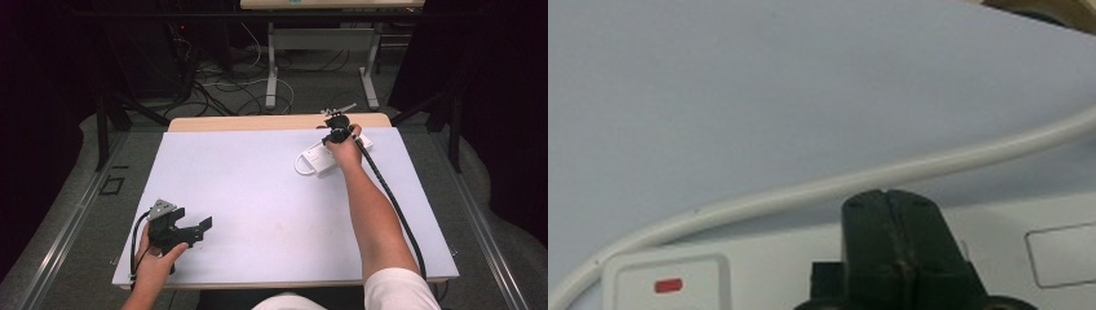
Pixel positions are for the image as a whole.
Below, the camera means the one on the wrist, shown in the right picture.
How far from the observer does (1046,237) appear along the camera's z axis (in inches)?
4.81

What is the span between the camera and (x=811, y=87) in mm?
179

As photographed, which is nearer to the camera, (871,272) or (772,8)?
(871,272)

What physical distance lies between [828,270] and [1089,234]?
0.071m

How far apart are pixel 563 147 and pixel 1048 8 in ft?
0.619

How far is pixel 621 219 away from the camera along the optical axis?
0.165 m

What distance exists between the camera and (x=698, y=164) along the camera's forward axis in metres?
0.171

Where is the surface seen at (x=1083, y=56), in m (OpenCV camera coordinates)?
(0.086, -0.032, 0.172)

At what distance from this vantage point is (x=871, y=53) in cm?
18.3

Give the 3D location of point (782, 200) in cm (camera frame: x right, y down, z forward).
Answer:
(-1.1, 1.3, 14.8)

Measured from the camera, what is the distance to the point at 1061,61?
0.172m

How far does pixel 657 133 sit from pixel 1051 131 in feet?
0.403

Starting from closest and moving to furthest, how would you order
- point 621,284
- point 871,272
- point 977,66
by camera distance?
1. point 871,272
2. point 621,284
3. point 977,66

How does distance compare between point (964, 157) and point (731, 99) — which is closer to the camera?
point (964, 157)

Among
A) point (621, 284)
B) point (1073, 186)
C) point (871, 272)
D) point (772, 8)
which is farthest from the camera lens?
point (772, 8)

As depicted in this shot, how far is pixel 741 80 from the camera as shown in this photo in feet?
0.603

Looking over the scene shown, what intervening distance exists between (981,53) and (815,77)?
5.6cm

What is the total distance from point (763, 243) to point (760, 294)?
1.3 centimetres

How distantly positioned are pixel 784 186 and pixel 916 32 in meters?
0.071

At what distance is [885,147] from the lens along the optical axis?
16.7 cm

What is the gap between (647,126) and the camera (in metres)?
0.180

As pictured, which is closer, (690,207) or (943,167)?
(943,167)

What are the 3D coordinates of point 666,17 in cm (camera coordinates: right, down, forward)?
(-5.7, -5.0, 19.9)
